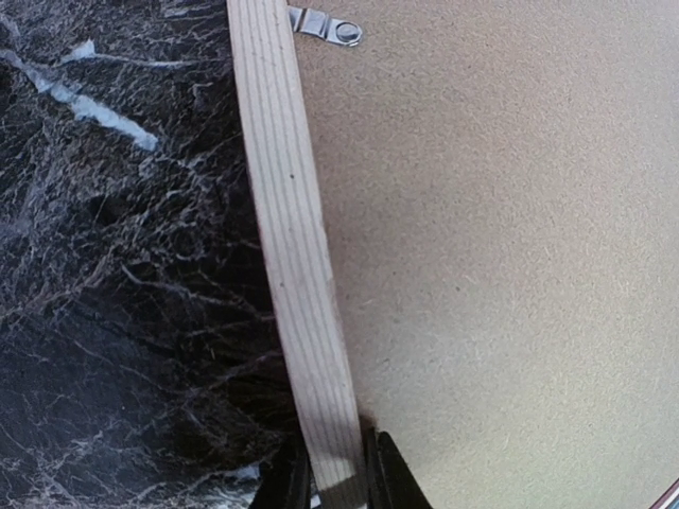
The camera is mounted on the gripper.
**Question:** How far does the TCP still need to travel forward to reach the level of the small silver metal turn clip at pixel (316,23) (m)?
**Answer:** The along-axis distance from the fingertips to the small silver metal turn clip at pixel (316,23) works out to 0.045 m.

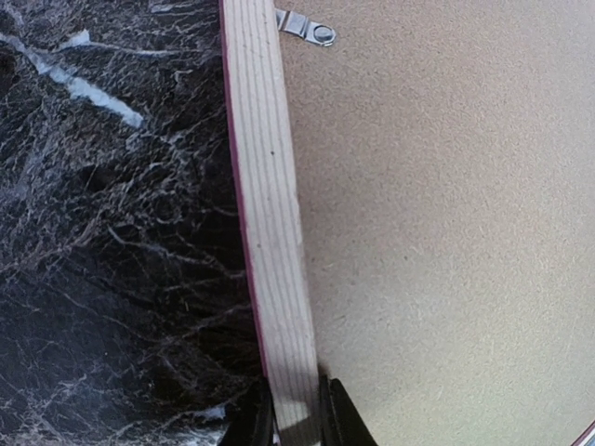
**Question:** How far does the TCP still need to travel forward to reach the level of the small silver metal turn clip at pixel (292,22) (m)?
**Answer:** The along-axis distance from the fingertips to the small silver metal turn clip at pixel (292,22) works out to 0.045 m.

